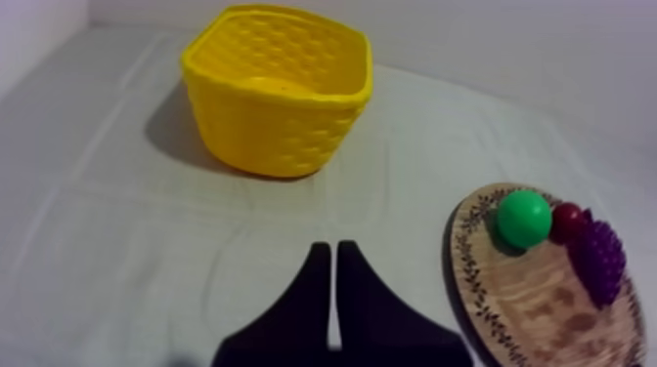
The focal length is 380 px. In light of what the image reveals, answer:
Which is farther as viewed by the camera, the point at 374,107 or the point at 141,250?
the point at 374,107

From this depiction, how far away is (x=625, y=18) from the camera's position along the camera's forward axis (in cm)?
57.7

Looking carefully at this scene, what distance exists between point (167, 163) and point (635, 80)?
3.270 ft

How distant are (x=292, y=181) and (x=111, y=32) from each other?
0.52 metres

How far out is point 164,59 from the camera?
1.855 ft

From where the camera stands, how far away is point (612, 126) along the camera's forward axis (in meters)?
0.76

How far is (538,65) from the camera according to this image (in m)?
0.68

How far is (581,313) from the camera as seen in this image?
356mm

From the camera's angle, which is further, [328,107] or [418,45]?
[418,45]

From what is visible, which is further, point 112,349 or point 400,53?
point 400,53

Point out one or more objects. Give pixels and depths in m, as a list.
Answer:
- yellow basket (279, 137): 0.362 m
- desk (127, 255): 0.298 m

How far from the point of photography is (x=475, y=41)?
65.9 cm

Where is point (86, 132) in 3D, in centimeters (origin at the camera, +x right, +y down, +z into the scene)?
(-30.3, -6.8, 40.1)

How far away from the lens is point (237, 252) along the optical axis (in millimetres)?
332

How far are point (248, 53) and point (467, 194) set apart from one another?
35.4cm

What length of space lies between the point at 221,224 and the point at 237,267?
5.3cm

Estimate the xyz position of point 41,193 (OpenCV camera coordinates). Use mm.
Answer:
(-304, 8, 316)

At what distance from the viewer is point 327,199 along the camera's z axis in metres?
0.41
